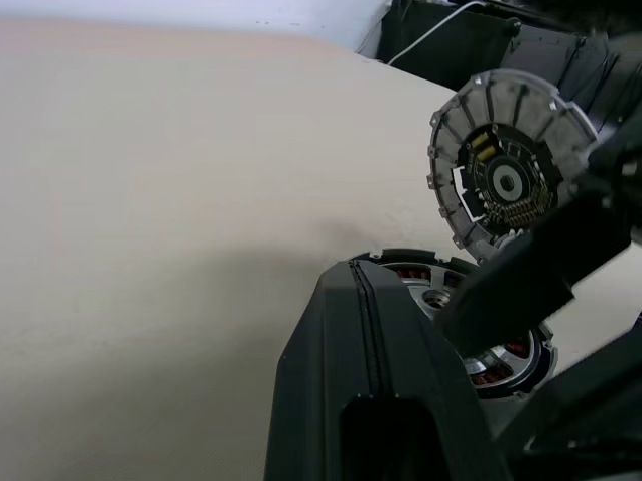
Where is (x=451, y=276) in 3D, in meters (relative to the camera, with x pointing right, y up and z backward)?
(0.054, -0.015, -0.167)

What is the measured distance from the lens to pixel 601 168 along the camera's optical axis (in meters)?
0.117

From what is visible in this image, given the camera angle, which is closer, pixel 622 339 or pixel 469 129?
pixel 622 339

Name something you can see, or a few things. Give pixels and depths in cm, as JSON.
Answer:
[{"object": "ribbed grey disc", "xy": [510, 165], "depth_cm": 15.1}]

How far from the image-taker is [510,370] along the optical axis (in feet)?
0.453

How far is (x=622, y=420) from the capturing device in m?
0.087

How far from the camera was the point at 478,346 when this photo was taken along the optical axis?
123 millimetres

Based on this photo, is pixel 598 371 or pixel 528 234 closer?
pixel 598 371

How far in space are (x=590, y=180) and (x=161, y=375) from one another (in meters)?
0.160

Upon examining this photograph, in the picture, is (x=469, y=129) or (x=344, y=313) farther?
(x=469, y=129)

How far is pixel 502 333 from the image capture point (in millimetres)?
125

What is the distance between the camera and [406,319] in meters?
0.069

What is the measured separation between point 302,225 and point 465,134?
120 millimetres

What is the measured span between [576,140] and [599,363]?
0.253 feet

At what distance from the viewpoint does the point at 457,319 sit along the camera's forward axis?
0.123 metres

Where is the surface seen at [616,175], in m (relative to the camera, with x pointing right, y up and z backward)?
(0.085, 0.019, -0.114)

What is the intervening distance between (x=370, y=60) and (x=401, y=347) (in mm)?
813

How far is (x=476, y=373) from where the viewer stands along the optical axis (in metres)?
0.136
